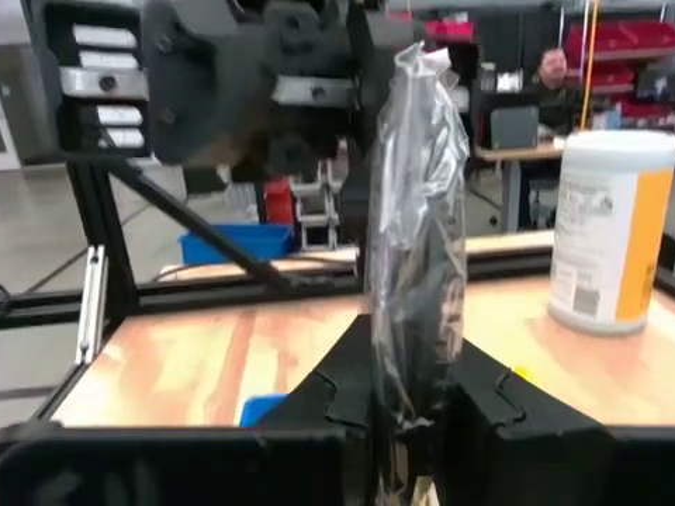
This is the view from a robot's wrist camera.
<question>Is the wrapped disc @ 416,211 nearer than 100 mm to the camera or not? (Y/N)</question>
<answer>Y</answer>
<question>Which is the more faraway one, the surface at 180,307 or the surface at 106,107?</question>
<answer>surface at 180,307</answer>
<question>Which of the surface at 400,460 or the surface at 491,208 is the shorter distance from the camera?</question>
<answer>surface at 400,460</answer>
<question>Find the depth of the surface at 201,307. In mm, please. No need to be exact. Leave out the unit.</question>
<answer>640</answer>
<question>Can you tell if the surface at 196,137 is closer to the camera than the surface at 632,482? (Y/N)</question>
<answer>N</answer>
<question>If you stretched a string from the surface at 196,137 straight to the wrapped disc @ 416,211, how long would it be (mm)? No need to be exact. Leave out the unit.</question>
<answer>126</answer>
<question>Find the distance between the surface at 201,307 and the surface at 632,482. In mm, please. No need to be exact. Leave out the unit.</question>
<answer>644</answer>
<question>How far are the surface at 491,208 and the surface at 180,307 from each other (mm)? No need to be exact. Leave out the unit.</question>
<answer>3405</answer>
